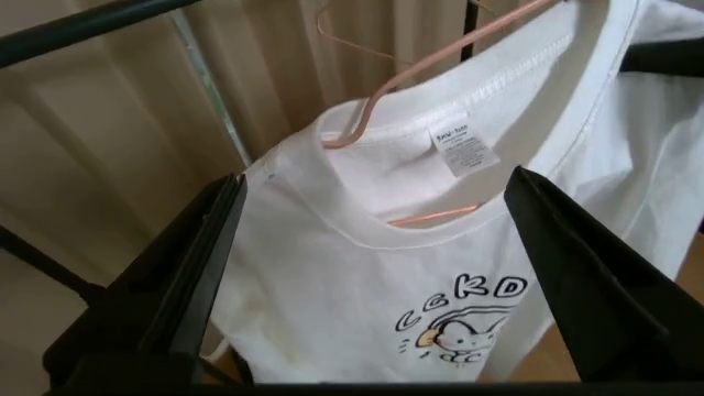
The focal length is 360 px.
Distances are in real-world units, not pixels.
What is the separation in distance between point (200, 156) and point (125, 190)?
162mm

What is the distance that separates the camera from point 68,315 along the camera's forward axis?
764 millimetres

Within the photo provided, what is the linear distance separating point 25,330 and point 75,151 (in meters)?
0.421

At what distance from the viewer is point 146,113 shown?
64.3 centimetres

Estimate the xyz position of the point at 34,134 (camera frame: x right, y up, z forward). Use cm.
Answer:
(-47.9, 10.0, 54.2)

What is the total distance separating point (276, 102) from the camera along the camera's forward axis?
78.9 centimetres

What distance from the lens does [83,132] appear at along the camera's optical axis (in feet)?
1.942

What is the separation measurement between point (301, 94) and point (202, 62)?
242 mm

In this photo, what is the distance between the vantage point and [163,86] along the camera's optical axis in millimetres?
627

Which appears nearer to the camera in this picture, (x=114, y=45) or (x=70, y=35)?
(x=70, y=35)

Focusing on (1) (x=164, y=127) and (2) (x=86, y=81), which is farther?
(1) (x=164, y=127)

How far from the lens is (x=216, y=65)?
2.138 feet

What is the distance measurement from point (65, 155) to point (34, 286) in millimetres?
279

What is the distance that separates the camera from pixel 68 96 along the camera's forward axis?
0.544 metres

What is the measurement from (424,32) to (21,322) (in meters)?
1.067

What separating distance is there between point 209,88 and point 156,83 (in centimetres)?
8.9

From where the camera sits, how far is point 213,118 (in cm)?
72.8

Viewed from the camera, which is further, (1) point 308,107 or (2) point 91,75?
(1) point 308,107

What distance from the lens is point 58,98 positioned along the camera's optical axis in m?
0.537

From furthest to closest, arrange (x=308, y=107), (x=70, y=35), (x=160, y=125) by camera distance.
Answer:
(x=308, y=107)
(x=160, y=125)
(x=70, y=35)

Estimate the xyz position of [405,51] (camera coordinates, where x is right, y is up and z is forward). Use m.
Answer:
(0.138, 0.356, 0.849)

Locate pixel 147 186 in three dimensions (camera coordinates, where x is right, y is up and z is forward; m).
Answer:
(-0.422, 0.029, 0.751)

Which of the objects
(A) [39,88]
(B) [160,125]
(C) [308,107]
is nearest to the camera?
(A) [39,88]
